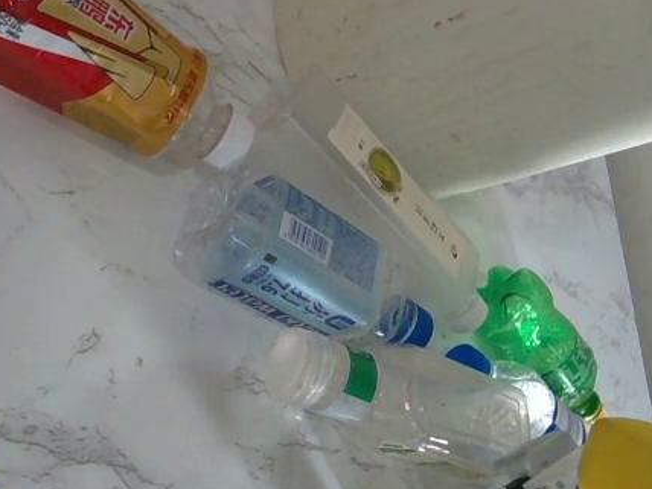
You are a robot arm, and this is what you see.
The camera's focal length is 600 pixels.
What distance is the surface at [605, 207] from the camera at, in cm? I'd say 73 cm.
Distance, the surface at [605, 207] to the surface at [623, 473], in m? Roughly 0.70 m in a straight line.
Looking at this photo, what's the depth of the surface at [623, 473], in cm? I'd estimate 9 cm.
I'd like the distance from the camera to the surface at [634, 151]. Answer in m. The surface at [634, 151] sits about 0.80 m away.
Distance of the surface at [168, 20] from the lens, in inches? I'd say 13 in.
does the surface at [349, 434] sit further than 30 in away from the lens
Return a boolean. False
